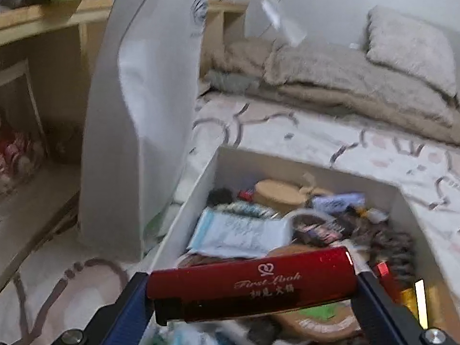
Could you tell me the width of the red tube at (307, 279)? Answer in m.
0.02 metres.
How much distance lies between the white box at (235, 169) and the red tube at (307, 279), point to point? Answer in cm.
30 centimetres.
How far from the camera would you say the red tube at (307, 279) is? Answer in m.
0.10 metres.
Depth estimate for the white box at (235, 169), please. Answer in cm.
40 centimetres.
